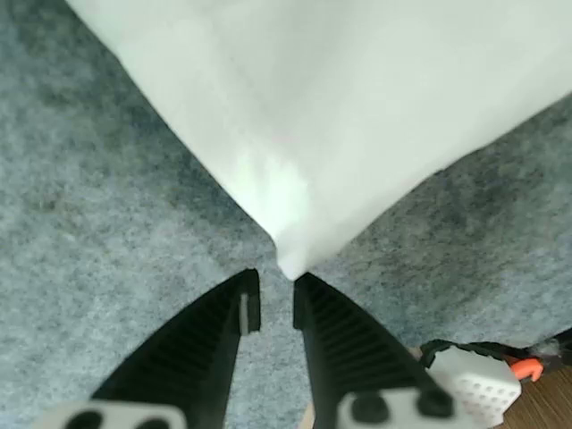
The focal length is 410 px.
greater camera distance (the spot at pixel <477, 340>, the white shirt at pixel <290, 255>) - The spot at pixel <477, 340>.
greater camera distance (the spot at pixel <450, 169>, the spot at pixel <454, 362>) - The spot at pixel <454, 362>.
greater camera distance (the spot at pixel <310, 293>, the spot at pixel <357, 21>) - The spot at pixel <310, 293>.
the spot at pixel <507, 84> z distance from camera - 10.3 cm.
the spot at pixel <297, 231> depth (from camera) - 11.9 cm.
